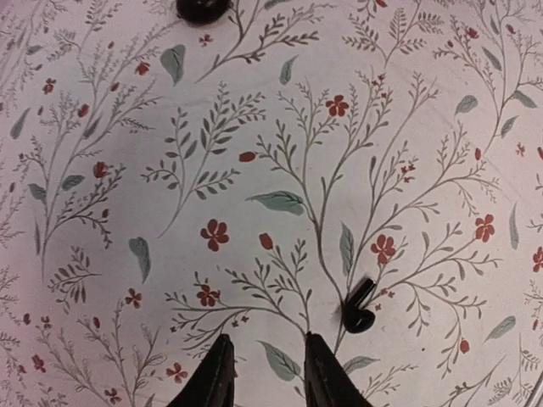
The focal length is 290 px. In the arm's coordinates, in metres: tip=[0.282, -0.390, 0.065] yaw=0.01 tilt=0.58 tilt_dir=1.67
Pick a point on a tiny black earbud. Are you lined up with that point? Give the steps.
Tiny black earbud: pixel (359, 320)
Going straight down, the gripper lands at: (277, 307)
Offset right in the image ≈ 0.046 m
Offset up in the image ≈ -0.007 m
Image right, in the arm's axes = (cos(yaw), sin(yaw)) = (cos(0.01), sin(0.01)) = (1.000, 0.010)
Image up, in the arm's axes = (-sin(yaw), cos(yaw)) = (-0.010, 1.000)
Move = offset right × image right + offset up × image up = 0.046 × (1.000, 0.010) + (-0.007) × (-0.010, 1.000) = (0.046, -0.007) m
Goal = tip + move = (0.282, -0.390) + (0.046, -0.007) = (0.328, -0.397) m
Length of the move = √(0.046² + (-0.007)²) = 0.047 m
Lined up (within 0.02 m)? 0.047 ≥ 0.02, so no
